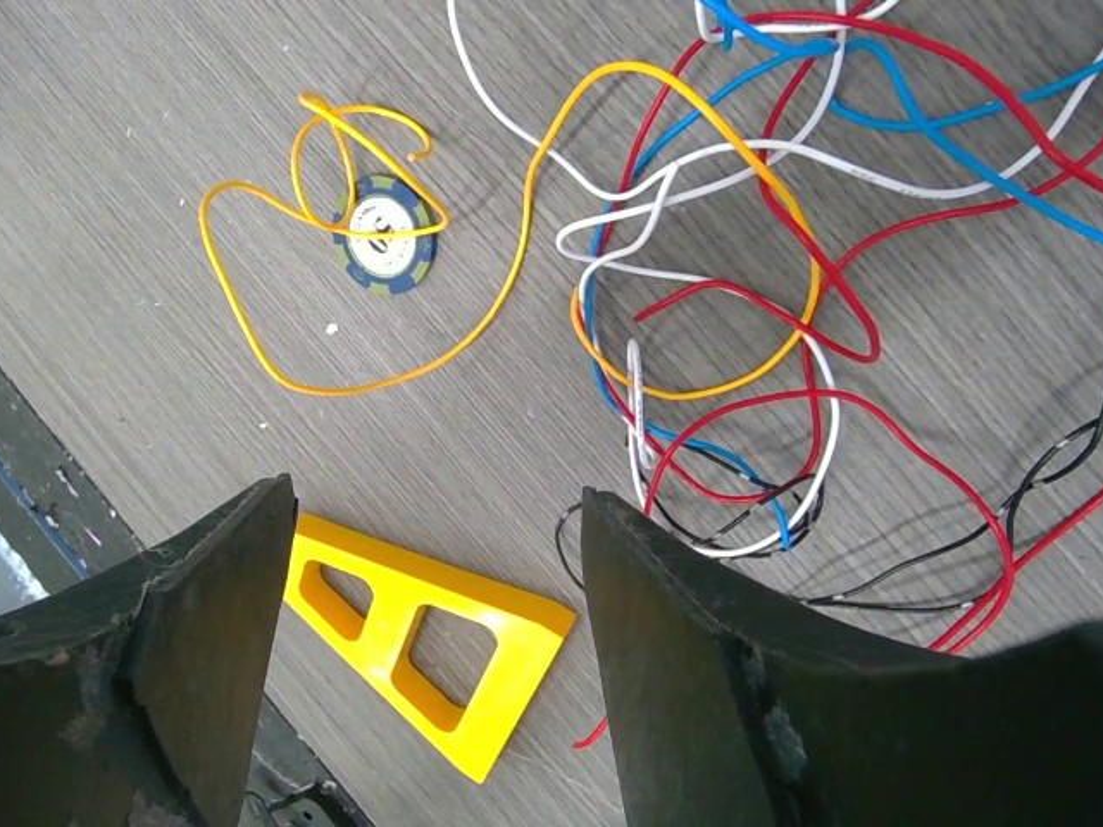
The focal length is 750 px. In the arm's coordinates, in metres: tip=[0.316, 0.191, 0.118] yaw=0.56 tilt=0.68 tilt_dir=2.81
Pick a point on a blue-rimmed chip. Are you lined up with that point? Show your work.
Blue-rimmed chip: at (386, 266)
Spot straight below the gripper: (589, 360)
Error right in the picture: about -0.072 m
Error up in the picture: about 0.024 m
Picture right, in the arm's axes = (cos(yaw), sin(yaw)) = (cos(0.56), sin(0.56)) = (0.847, 0.531)
Picture up, in the arm's axes = (-sin(yaw), cos(yaw)) = (-0.531, 0.847)
Move = error right * picture right + error up * picture up = -0.072 * (0.847, 0.531) + 0.024 * (-0.531, 0.847) = (-0.074, -0.018) m
New position = tip + move = (0.316, 0.191) + (-0.074, -0.018) = (0.242, 0.173) m
Distance to move = sqrt((-0.074)^2 + (-0.018)^2) = 0.076 m
Lined up (within 0.02 m)? 0.076 >= 0.02, so no
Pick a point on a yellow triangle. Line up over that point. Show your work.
Yellow triangle: at (416, 584)
Spot straight below the gripper: (589, 360)
Error right in the picture: about -0.058 m
Error up in the picture: about -0.096 m
Picture right, in the arm's axes = (cos(yaw), sin(yaw)) = (cos(0.56), sin(0.56)) = (0.847, 0.531)
Picture up, in the arm's axes = (-sin(yaw), cos(yaw)) = (-0.531, 0.847)
Move = error right * picture right + error up * picture up = -0.058 * (0.847, 0.531) + (-0.096) * (-0.531, 0.847) = (0.002, -0.112) m
New position = tip + move = (0.316, 0.191) + (0.002, -0.112) = (0.318, 0.079) m
Distance to move = sqrt(0.002^2 + (-0.112)^2) = 0.112 m
Lined up before moving (within 0.02 m)? 0.112 >= 0.02, so no
